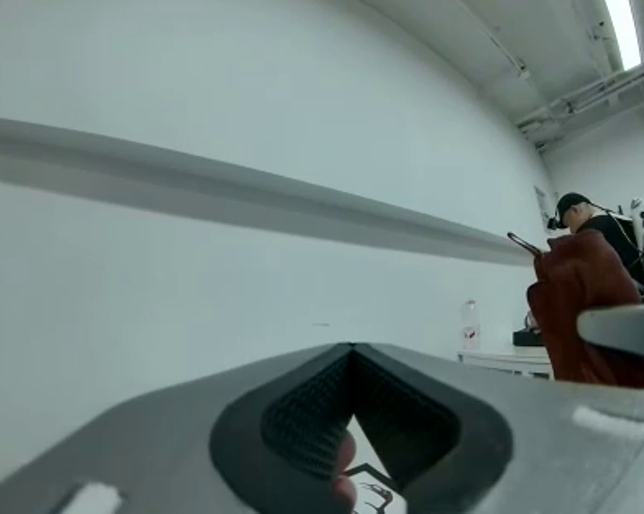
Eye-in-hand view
For this image, is the spot at pixel column 156, row 242 less than 4 feet away from the camera? Write 1 for yes and 0 for no.
Answer: 1
What is the depth separation between the spot at pixel column 436, row 301 and the spot at pixel column 470, row 151, the farther of the two?
Answer: about 0.6 feet
What's the distance from my viewpoint to the spot at pixel column 482, row 86?
Answer: about 5.7 feet
What's the camera depth reading for the spot at pixel column 368, row 0?
Answer: about 3.8 feet
Say the depth of the spot at pixel column 421, row 79.
Answer: about 4.2 feet
What's the camera depth reading for the spot at pixel column 549, row 43?
Answer: about 3.9 feet
